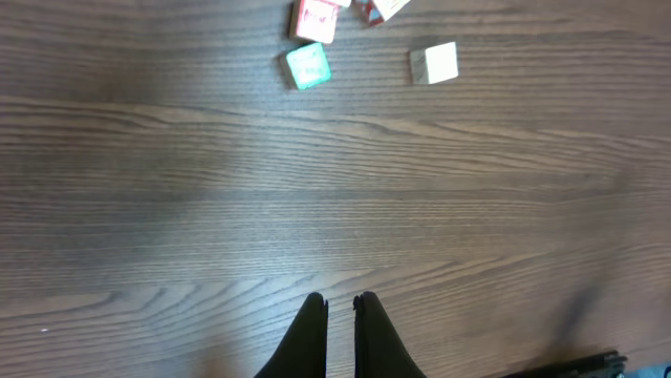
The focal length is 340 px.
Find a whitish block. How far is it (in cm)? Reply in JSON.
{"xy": [434, 63], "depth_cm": 29.8}
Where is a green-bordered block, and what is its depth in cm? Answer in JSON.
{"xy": [306, 64], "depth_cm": 26.4}
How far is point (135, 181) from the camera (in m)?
0.276
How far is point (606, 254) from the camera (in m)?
0.507
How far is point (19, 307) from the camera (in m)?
0.275
